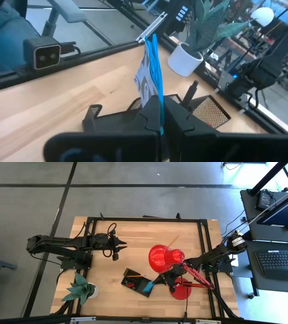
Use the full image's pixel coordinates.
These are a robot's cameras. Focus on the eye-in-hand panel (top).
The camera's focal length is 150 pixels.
| range to the point at <49, 44> | 239 millimetres |
| 3D dist the point at <125, 29> to the point at <117, 20> | 251 millimetres |
| depth excess of the point at <125, 29> over the point at <82, 113> | 1932 millimetres |
| depth of the point at <117, 20> | 2279 millimetres |
| the point at <100, 88> depth from viewpoint | 302 millimetres |
